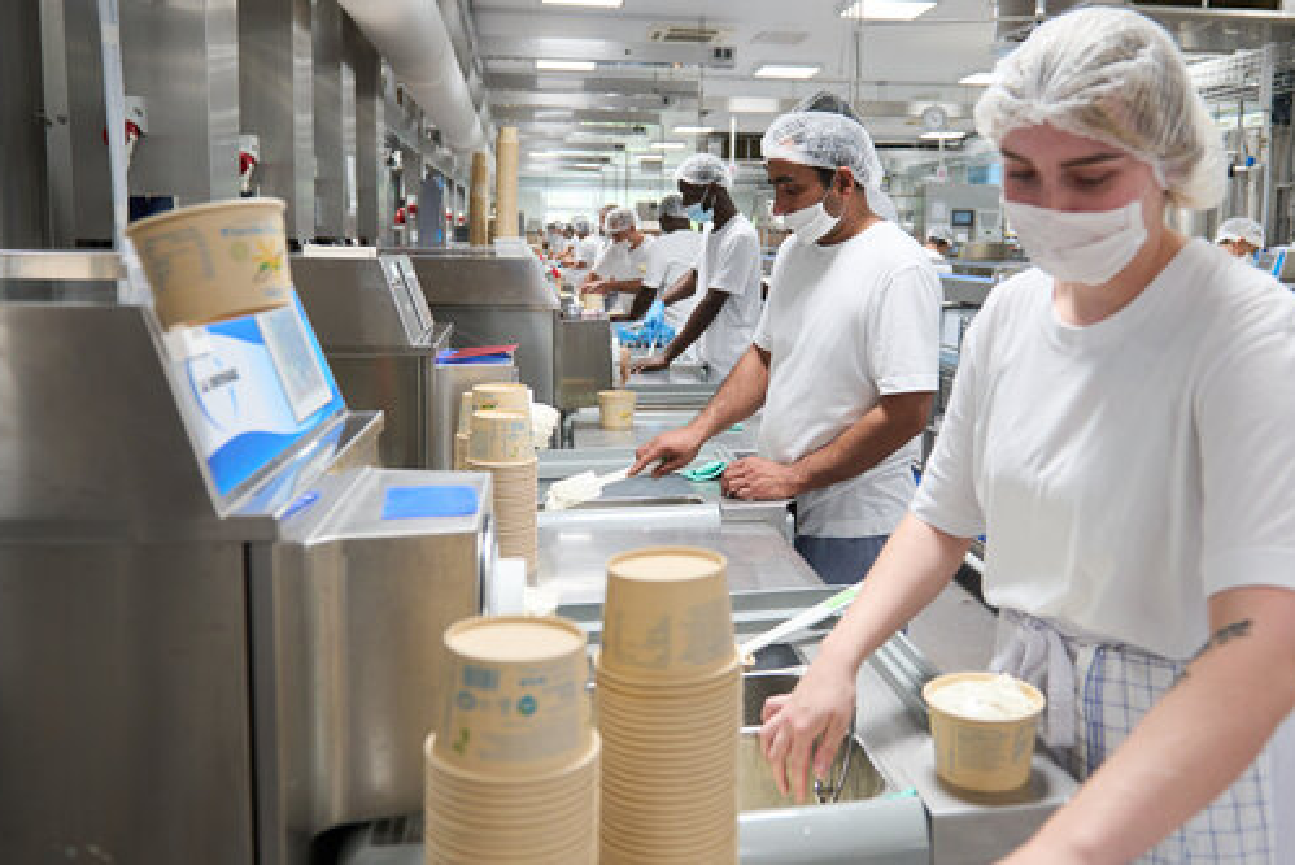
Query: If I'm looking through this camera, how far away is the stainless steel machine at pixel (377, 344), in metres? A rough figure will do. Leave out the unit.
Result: 2.3
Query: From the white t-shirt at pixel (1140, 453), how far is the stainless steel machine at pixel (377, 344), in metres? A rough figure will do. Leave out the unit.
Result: 1.3
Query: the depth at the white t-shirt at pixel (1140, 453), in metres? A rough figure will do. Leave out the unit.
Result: 1.3
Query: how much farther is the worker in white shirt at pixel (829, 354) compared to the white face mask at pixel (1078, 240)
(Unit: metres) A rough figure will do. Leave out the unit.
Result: 1.0
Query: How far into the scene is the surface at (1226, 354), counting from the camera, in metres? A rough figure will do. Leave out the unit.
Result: 1.3
